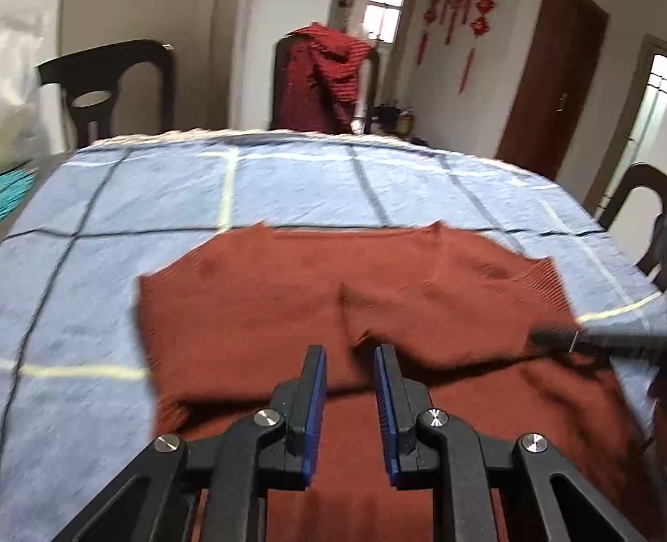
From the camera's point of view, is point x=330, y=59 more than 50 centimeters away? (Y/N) Y
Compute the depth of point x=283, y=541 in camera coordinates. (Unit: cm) Point x=283, y=541 sits 11.3 centimeters from the camera.
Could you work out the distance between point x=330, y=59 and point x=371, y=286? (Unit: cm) The vector from point x=330, y=59 to point x=371, y=286 has a length of 100.2 centimeters.
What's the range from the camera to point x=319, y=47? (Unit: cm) In camera coordinates, point x=319, y=47 has a depth of 91.9 centimeters.
